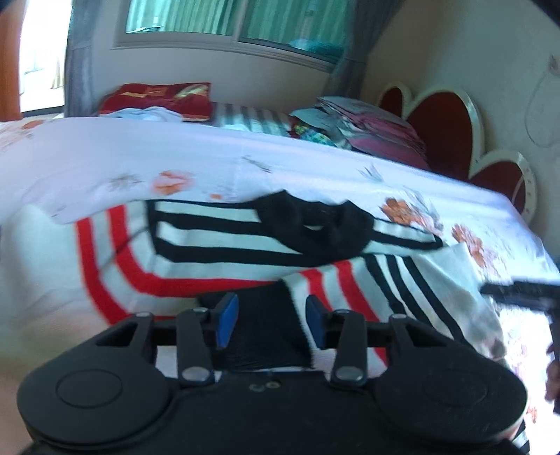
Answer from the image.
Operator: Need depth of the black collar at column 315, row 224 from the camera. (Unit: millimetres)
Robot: 305 millimetres.
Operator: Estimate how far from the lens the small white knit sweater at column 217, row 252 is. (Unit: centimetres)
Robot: 23.8 centimetres.
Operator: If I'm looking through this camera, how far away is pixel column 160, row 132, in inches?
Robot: 15.9 inches.
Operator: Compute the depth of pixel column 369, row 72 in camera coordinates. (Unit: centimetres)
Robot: 153.7 centimetres.
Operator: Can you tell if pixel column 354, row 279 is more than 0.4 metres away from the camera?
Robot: No.
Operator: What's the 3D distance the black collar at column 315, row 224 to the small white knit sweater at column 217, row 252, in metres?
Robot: 0.125 metres.
